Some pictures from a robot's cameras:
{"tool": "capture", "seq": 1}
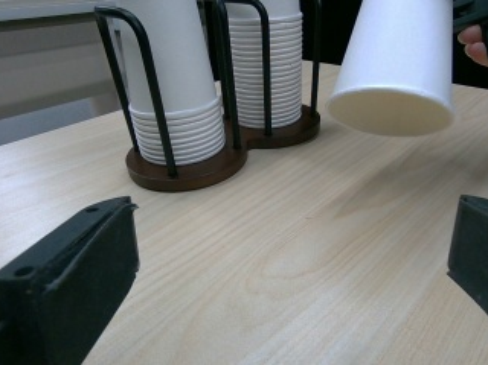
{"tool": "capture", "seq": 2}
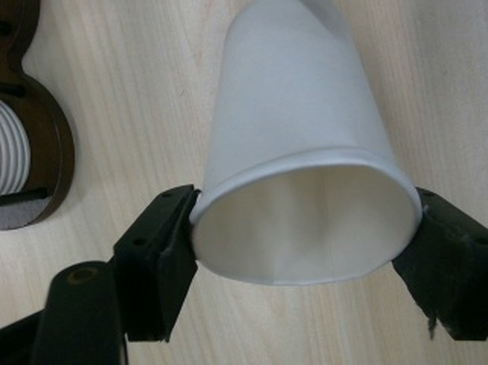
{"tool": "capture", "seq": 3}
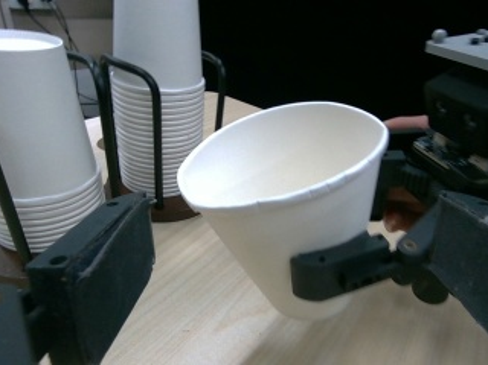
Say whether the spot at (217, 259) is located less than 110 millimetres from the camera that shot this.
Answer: Nope
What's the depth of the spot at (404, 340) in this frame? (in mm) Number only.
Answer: 218
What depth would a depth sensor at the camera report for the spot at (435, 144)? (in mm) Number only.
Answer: 176
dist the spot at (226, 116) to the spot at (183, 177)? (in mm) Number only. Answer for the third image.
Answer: 368
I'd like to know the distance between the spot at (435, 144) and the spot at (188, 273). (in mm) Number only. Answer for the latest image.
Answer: 187
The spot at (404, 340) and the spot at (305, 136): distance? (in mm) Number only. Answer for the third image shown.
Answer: 159
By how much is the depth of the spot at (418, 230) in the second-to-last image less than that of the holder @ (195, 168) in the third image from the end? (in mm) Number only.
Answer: 194
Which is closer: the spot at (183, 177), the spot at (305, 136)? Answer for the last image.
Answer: spot at (183, 177)
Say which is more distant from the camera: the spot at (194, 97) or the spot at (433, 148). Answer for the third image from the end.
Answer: spot at (433, 148)
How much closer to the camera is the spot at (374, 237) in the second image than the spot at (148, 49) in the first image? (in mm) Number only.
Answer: 126
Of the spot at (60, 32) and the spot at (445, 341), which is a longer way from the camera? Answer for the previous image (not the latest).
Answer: spot at (60, 32)
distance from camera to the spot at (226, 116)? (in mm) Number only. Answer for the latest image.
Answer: 504
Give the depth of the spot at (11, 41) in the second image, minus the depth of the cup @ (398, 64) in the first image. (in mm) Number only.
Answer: 35
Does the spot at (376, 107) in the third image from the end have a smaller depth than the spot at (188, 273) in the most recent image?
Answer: Yep
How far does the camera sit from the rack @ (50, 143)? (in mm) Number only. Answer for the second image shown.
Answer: 213
